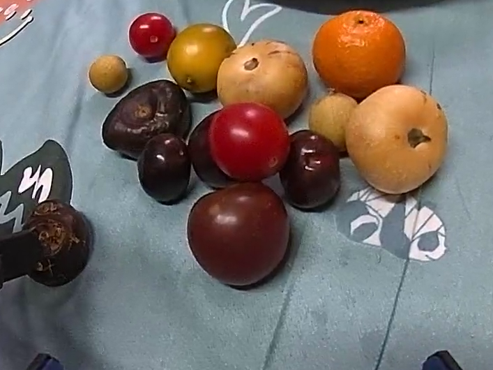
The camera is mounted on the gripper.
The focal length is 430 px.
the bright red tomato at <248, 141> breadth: 3.0 centimeters.
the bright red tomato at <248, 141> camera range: 15.3 centimeters.
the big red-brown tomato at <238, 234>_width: 3.9 centimeters.
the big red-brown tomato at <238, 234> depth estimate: 15.2 centimeters.
